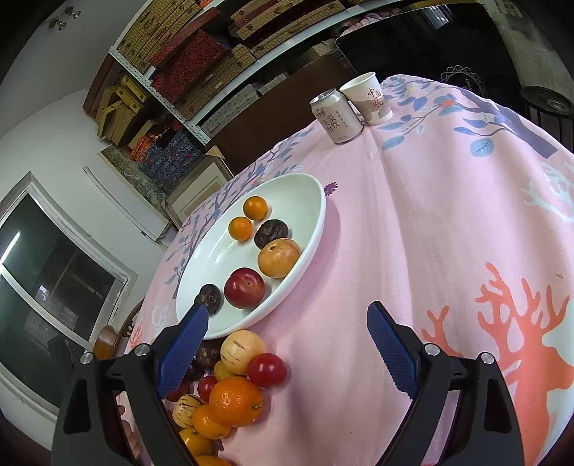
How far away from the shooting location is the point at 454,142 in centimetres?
16.6

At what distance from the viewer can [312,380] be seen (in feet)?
0.47

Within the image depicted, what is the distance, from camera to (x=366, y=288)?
164 mm

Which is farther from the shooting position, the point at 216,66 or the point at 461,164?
the point at 216,66

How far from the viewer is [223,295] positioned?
0.901 feet

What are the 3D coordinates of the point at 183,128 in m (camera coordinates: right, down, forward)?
(-0.680, -0.752, 1.166)

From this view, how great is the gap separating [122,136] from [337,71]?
1499 millimetres

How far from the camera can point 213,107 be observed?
100.7 centimetres

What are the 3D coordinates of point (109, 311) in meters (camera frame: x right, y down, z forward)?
(-1.144, 0.426, 1.017)

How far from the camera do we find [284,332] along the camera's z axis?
190mm

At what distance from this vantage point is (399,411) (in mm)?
88

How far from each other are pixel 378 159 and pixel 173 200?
58.44 inches

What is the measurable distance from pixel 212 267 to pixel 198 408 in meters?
0.23

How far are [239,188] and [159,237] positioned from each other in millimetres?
1209

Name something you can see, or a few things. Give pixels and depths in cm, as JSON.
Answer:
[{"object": "pale striped fruit", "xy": [242, 351], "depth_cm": 15.7}, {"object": "red tomato-like fruit", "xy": [266, 369], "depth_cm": 14.8}, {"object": "drink can", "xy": [335, 117], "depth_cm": 31.5}, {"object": "white plate", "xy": [305, 194], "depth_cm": 28.1}, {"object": "red plum-like fruit", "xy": [245, 288], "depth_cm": 20.1}]

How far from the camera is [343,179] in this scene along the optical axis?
0.926 ft
